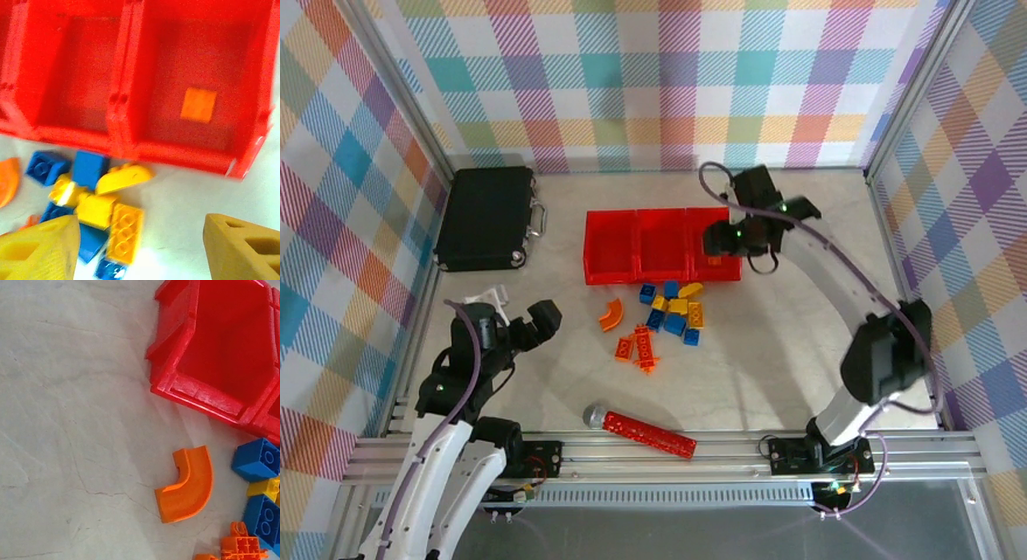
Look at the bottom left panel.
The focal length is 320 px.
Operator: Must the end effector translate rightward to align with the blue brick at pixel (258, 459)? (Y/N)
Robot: Y
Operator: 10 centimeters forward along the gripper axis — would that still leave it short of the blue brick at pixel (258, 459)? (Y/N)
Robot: Y
